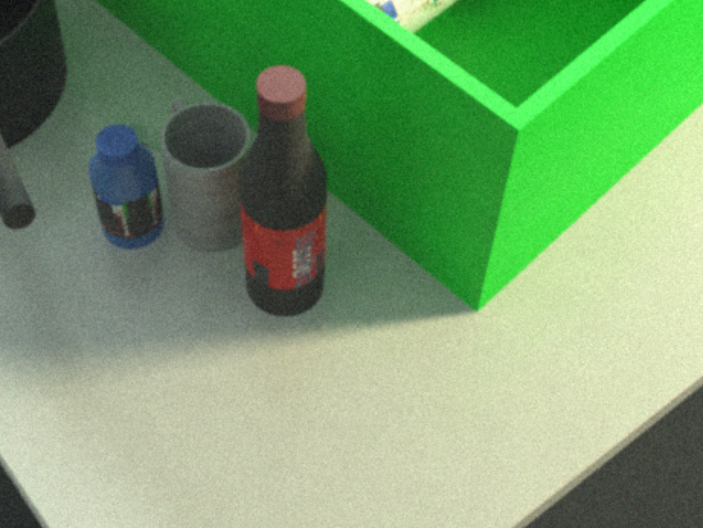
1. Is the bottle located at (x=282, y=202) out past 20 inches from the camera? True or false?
True
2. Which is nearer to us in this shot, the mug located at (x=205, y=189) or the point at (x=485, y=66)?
mug located at (x=205, y=189)
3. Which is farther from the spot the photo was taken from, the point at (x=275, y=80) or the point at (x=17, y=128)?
point at (x=17, y=128)
